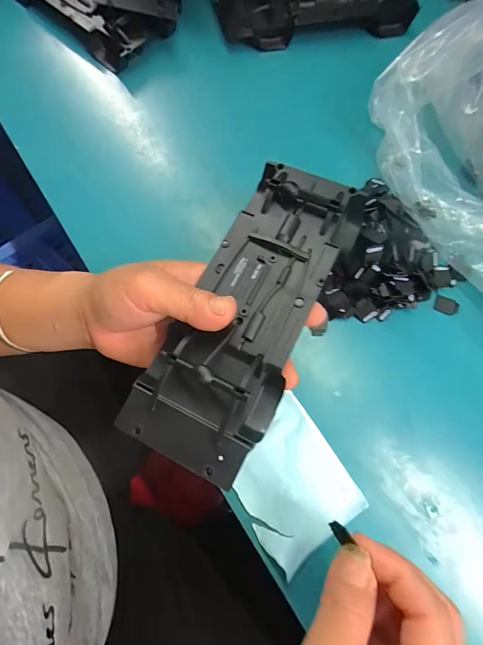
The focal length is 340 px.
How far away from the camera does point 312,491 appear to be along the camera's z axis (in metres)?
0.225

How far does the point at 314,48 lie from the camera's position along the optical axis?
355 millimetres

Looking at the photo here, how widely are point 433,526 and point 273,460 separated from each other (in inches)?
4.53

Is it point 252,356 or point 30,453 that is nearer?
point 252,356

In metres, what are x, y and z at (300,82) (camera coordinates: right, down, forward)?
(0.067, -0.276, 0.388)

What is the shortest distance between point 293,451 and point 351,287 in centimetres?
12.5

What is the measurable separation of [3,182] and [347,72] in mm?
1042

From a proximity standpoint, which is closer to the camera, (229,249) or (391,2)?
(229,249)

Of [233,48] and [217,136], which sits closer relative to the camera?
[233,48]

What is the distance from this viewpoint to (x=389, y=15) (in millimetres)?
348

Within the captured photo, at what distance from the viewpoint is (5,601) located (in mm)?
172

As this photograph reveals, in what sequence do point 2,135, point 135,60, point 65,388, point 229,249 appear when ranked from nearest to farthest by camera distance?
point 229,249 → point 135,60 → point 65,388 → point 2,135

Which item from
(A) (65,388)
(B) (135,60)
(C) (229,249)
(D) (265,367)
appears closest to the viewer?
(D) (265,367)

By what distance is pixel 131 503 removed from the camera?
45.1 cm

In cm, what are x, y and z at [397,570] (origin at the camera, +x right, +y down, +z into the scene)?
(7.1, 11.3, 15.4)

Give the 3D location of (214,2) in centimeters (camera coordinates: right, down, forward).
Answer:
(-2.8, -34.2, 36.0)

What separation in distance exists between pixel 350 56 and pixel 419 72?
0.436 ft

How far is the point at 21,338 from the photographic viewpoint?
23.6 cm

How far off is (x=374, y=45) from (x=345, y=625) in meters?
0.494

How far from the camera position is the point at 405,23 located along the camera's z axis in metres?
0.356

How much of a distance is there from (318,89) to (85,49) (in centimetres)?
25.3

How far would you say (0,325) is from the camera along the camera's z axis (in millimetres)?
233

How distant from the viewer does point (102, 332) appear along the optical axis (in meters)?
0.215
